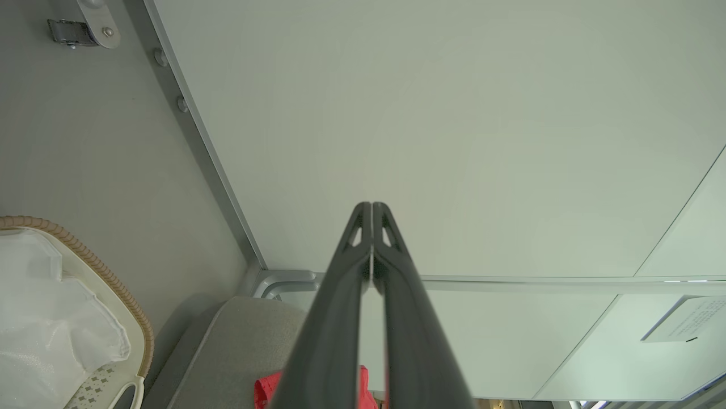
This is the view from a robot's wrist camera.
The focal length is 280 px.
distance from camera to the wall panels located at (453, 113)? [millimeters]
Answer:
553 millimeters
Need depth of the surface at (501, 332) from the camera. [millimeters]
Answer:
1023 millimeters
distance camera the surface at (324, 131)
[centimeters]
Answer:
61.0 centimeters
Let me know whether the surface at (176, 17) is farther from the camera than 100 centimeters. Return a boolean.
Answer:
False
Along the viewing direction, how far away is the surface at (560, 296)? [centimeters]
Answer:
86.2 centimeters
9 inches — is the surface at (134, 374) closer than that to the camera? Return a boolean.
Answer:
False
